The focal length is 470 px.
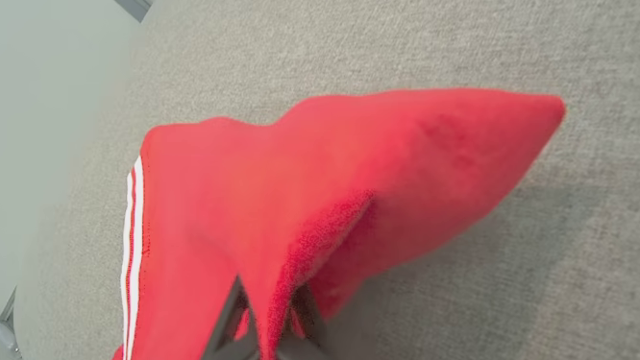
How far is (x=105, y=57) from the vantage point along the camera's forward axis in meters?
1.145

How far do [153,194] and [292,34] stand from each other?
132mm

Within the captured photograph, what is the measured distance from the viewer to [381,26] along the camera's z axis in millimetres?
243

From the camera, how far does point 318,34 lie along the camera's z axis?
0.900 feet

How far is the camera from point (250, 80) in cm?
29.7

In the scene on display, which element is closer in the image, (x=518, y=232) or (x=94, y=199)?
(x=518, y=232)

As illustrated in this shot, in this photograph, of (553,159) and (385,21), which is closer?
(553,159)

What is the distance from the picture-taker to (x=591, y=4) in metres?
0.180

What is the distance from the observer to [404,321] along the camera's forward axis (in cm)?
16.2

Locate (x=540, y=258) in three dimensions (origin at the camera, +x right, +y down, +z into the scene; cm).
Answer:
(6.4, 2.3, 14.6)

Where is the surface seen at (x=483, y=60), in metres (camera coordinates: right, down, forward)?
(0.060, -0.044, 0.194)

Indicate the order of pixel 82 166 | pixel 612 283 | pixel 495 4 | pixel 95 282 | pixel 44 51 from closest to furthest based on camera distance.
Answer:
pixel 612 283 < pixel 495 4 < pixel 95 282 < pixel 82 166 < pixel 44 51

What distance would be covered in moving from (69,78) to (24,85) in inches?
4.19

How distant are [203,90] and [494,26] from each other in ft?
0.652

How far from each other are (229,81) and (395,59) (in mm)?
129

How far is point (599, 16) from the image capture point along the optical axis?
0.175m

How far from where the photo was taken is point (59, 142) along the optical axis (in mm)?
1077
